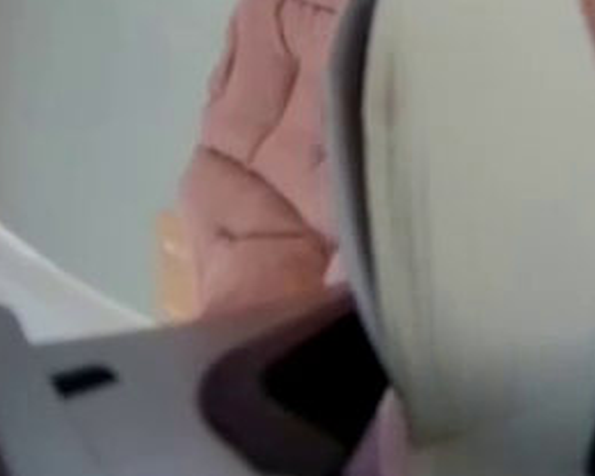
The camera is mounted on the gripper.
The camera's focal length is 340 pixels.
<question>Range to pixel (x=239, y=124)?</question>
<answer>68.7 cm</answer>
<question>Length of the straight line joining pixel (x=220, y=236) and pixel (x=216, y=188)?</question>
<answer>11.6 cm</answer>
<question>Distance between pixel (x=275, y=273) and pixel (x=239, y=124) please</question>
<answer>33.4 cm</answer>
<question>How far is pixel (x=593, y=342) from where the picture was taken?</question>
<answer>5.3 cm</answer>
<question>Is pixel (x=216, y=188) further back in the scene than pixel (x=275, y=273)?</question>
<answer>yes</answer>
